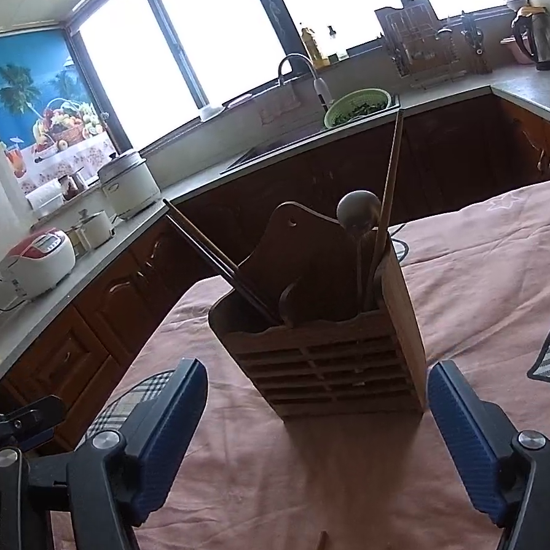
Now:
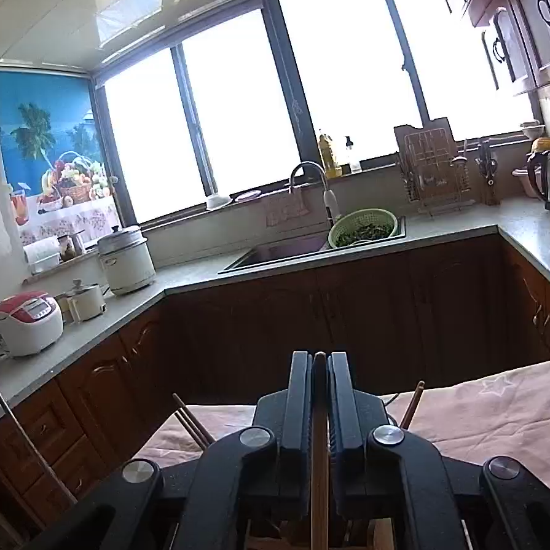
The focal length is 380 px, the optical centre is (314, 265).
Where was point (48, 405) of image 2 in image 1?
[69, 332]
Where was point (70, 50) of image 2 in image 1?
[37, 5]
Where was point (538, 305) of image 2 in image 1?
[540, 152]
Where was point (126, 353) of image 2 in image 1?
[140, 267]
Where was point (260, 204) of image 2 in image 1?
[253, 105]
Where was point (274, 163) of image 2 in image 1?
[261, 66]
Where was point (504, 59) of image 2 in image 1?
out of view
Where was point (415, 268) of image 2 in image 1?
[414, 136]
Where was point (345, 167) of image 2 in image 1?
[332, 57]
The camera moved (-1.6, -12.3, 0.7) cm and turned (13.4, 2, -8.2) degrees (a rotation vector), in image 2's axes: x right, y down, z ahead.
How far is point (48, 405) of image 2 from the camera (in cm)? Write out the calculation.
Same point in image 1: (69, 332)
Lens distortion: too large to triangulate
Estimated depth ≈ 98.1 cm
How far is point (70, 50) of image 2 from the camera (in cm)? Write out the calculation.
Same point in image 1: (37, 5)
Lens distortion: too large to triangulate
Estimated depth ≈ 186.4 cm
